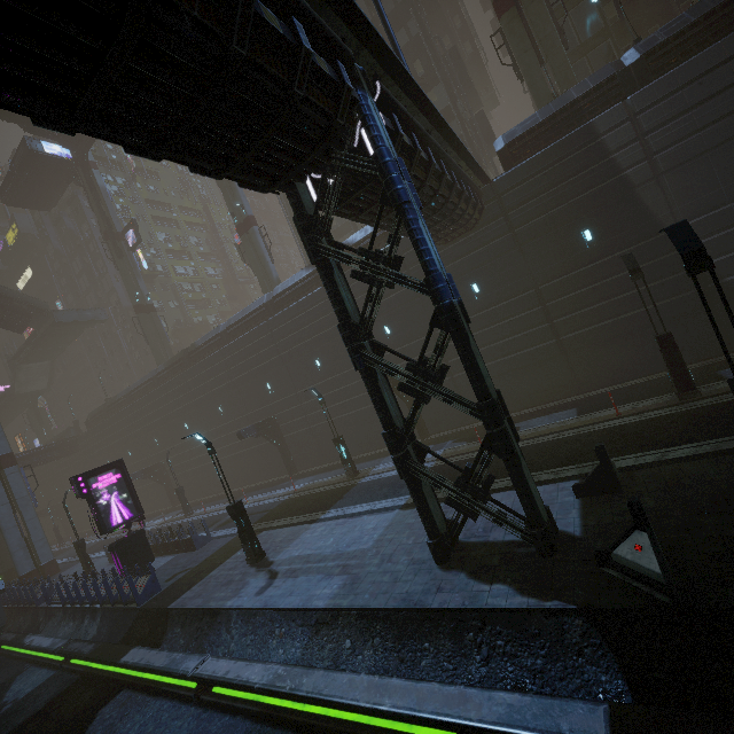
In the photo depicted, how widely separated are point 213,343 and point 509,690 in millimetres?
31934

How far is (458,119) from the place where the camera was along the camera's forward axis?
29.2m

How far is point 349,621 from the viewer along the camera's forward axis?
9133 mm

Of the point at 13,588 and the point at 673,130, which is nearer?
the point at 673,130

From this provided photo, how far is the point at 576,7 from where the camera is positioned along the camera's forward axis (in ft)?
77.3

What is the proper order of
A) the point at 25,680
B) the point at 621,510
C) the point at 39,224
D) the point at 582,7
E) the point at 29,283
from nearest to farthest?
the point at 621,510 → the point at 25,680 → the point at 582,7 → the point at 39,224 → the point at 29,283

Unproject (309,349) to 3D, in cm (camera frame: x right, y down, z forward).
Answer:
(-421, -129, 2670)

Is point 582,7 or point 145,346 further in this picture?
point 145,346

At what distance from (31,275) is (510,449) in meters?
89.9

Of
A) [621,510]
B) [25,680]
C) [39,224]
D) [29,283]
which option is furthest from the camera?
[29,283]

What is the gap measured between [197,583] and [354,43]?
1856 cm

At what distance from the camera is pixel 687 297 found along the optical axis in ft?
52.9

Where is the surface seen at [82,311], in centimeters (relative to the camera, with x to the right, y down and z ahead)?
(-3703, -723, 4769)

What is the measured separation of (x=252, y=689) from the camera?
838 cm

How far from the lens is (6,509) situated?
27578mm

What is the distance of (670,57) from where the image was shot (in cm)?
1537

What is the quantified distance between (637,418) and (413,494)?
955 cm

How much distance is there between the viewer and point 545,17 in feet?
65.9

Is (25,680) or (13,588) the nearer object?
(25,680)

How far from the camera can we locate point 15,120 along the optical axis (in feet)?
118

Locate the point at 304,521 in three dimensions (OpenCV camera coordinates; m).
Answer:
(-2.91, 7.17, 17.06)

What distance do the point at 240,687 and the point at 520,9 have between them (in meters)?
32.7

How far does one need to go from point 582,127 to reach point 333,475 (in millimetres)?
22589
